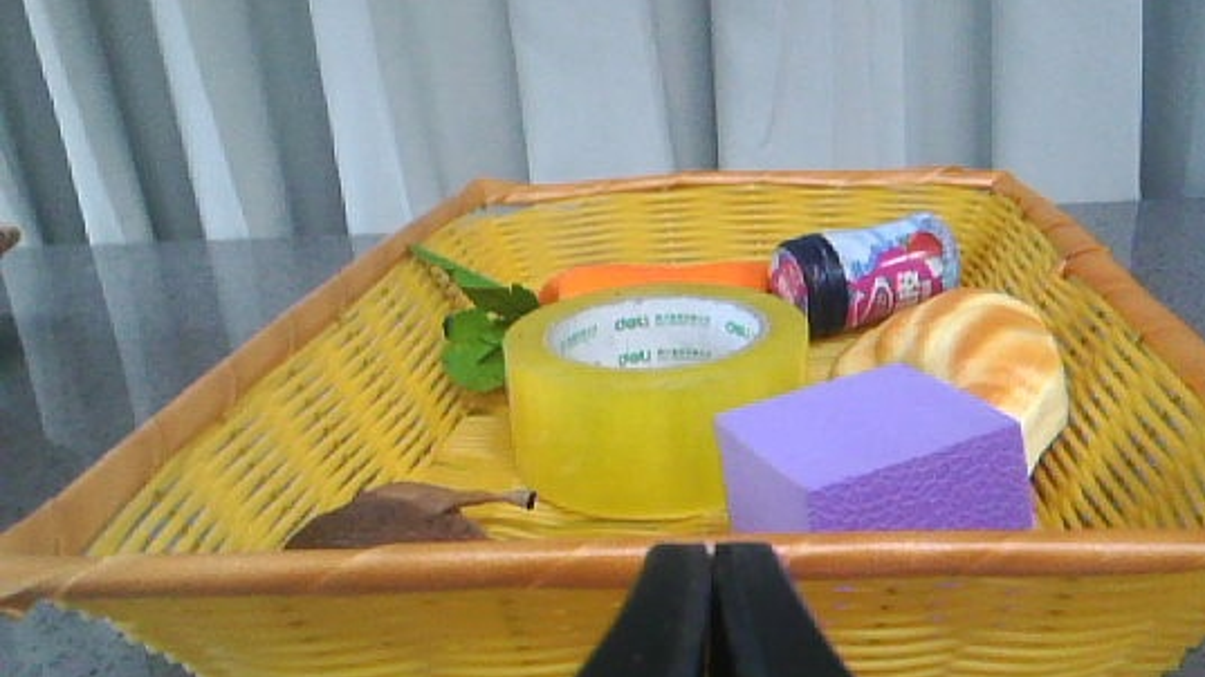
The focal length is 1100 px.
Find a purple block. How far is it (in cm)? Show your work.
Pixel: (880, 449)
Edges: (721, 448), (1022, 448)
Size in pixels = 1022 - 721 = 301 px
Actual size ~ 7.6 cm
Distance from the camera = focal length * actual size / size in pixels = 1100 * 7.6 / 301 = 27.8 cm
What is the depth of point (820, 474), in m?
0.25
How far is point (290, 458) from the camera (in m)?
0.33
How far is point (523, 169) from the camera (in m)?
0.75
